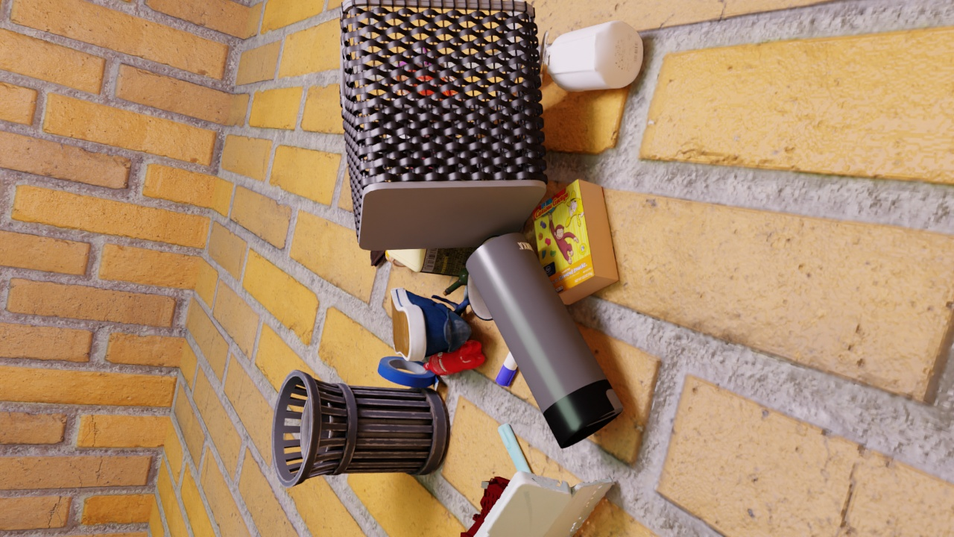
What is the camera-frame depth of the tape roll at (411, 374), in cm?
109.2
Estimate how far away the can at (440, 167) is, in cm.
113.5
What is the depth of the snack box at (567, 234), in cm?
84.2
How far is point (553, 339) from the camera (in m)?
0.749
